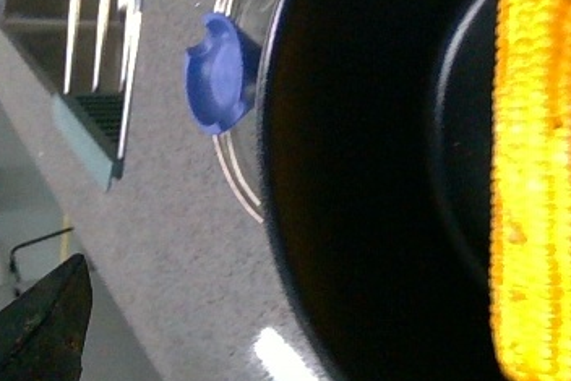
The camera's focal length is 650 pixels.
Q: Lateral offset, tool tip to the pot near column 377, row 65?
A: right 2.4 cm
Q: Robot, how far forward along the tool axis is the pot near column 377, row 65 from your fingertips?
A: about 14.4 cm
